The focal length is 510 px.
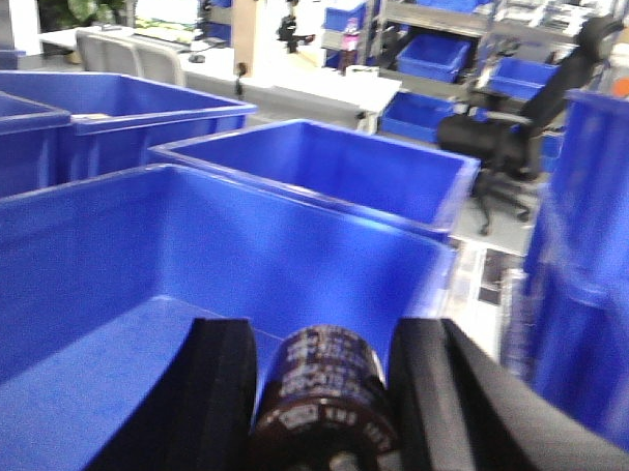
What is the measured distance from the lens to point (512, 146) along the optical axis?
2218mm

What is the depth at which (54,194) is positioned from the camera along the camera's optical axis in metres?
0.423

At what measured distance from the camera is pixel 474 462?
77 mm

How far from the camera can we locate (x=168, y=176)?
555mm

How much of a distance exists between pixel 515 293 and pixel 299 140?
46.3cm

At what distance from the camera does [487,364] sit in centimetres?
9.8

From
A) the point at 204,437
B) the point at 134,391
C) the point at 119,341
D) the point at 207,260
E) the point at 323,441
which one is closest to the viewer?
the point at 204,437

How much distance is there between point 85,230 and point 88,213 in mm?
16

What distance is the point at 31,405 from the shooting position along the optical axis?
0.421 meters

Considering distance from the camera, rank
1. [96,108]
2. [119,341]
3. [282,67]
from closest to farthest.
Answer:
[119,341], [96,108], [282,67]

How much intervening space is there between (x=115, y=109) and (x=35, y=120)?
0.555 m

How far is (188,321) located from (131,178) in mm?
168

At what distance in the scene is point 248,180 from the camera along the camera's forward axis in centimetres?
54.0

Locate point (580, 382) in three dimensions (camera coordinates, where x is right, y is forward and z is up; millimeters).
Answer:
(242, 473, -134)

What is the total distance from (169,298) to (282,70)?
151.2cm

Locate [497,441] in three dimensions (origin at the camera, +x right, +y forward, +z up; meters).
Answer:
(0.027, 0.076, -0.030)

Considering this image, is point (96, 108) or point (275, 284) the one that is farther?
point (96, 108)

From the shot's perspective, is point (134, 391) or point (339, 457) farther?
point (134, 391)

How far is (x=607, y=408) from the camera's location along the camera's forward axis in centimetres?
39.9

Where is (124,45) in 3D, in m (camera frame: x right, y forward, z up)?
(-0.595, 1.604, 0.599)

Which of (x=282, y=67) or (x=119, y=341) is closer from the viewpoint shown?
(x=119, y=341)

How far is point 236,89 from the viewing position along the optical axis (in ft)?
5.761

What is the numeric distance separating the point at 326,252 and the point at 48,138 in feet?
1.133
